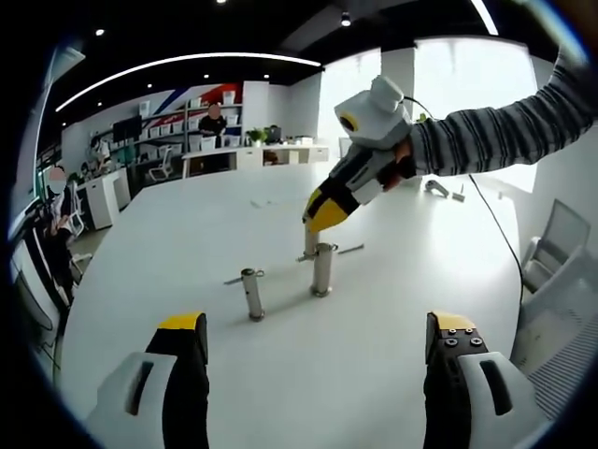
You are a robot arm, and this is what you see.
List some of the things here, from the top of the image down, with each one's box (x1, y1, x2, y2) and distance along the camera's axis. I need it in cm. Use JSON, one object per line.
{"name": "white storage bin", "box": [222, 91, 235, 106], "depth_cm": 399.5}
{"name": "white storage bin", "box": [226, 114, 239, 126], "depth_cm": 431.4}
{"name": "white storage bin", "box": [188, 119, 200, 130], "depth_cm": 379.2}
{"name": "white storage bin", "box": [160, 123, 171, 136], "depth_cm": 335.6}
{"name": "green potted plant", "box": [247, 127, 267, 147], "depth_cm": 300.2}
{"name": "white storage bin", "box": [226, 136, 240, 147], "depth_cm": 434.0}
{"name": "white storage bin", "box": [201, 137, 217, 151], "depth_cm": 269.5}
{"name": "gray office chair", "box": [339, 138, 351, 158], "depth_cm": 166.3}
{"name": "white desk", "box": [182, 144, 329, 179], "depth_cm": 260.5}
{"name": "gray office chair", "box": [149, 147, 174, 182], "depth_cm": 284.1}
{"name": "white desk", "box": [61, 163, 520, 449], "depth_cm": 14.4}
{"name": "metal cylindrical pin", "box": [311, 243, 336, 297], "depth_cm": 22.6}
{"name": "metal cylindrical pin", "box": [241, 268, 264, 322], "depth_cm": 16.5}

